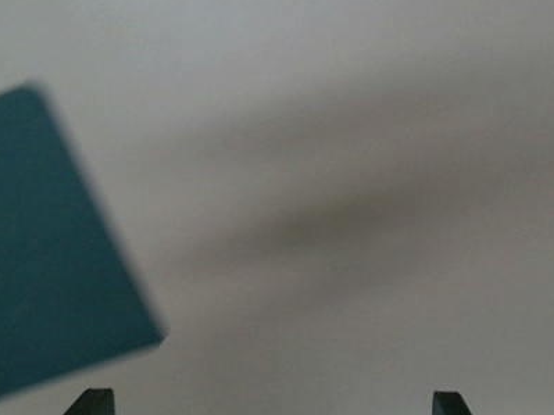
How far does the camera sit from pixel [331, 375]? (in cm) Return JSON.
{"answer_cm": 42.4}
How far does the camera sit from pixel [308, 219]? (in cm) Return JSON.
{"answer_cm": 38.5}
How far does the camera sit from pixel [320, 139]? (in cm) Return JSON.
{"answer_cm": 36.7}
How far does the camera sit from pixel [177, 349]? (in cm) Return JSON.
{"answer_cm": 41.5}
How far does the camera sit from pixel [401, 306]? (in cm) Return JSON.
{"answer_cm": 40.6}
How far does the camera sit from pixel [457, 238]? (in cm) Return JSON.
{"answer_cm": 39.0}
